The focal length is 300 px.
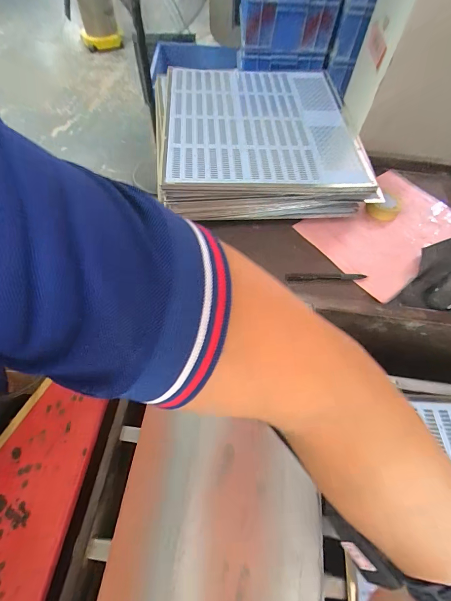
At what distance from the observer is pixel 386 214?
1.920 ft

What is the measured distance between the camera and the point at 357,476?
0.138 meters

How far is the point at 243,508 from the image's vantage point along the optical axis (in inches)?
11.23

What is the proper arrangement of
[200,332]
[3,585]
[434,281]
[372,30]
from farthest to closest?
[372,30], [434,281], [3,585], [200,332]

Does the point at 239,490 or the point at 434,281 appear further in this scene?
the point at 434,281

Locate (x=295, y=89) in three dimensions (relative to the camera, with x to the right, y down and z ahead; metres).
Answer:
(0.158, -0.474, 0.677)

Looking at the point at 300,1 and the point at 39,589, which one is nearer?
the point at 39,589

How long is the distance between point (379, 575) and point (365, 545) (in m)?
0.020

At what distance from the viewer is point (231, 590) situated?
0.255 metres

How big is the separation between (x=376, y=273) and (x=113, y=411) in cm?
45.9

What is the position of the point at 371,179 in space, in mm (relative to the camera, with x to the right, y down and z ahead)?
(248, -205, 510)

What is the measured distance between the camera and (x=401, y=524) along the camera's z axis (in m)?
0.152

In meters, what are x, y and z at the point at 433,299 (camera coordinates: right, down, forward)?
(0.334, -0.002, 0.482)

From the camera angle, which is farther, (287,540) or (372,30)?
(372,30)

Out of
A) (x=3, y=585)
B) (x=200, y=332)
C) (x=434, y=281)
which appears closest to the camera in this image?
(x=200, y=332)

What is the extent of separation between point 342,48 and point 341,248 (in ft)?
3.985

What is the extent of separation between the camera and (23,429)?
0.358 meters

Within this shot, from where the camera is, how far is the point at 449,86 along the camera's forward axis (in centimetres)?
100.0

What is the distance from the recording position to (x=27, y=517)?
1.041ft

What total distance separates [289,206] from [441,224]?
1.023 feet

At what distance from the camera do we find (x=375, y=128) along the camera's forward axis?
111.1 centimetres

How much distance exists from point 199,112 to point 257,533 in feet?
2.129

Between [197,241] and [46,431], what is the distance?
0.359 m
